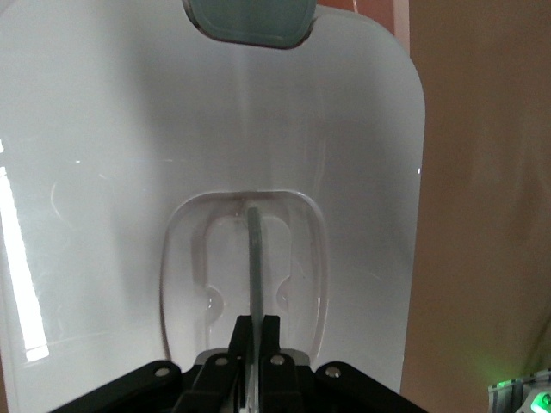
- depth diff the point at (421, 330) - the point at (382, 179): 23 centimeters
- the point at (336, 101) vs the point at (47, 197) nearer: the point at (47, 197)
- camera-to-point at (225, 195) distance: 21 centimeters
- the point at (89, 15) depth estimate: 17 centimeters
